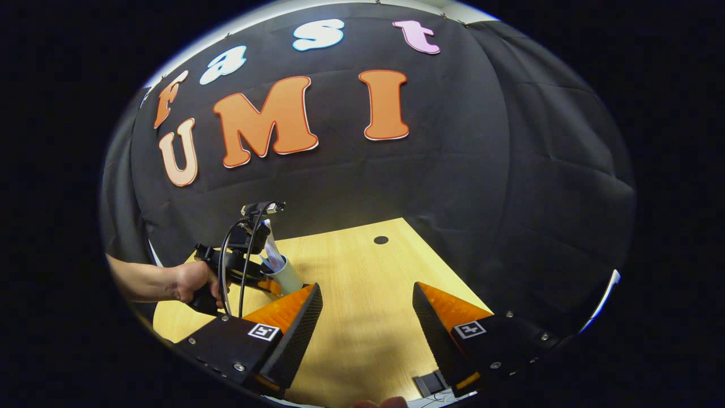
distance camera point (484, 277)
Use centimeters. Roughly is fine.
71 cm
Could you estimate how far point (401, 319) is from the camera in centimeters? Roughly is fine.
32 cm
With point (450, 284) as zero, what's the depth of point (448, 182) in centimeters? Roughly is fine.
31 cm
i need the depth for point (298, 145)
Use centimeters. Roughly is fine.
53 cm
Estimate the camera's range to point (259, 200). Use centimeters. Roughly is fine.
59 cm
For this image, is point (428, 78) less than 30 cm away from the camera?
no
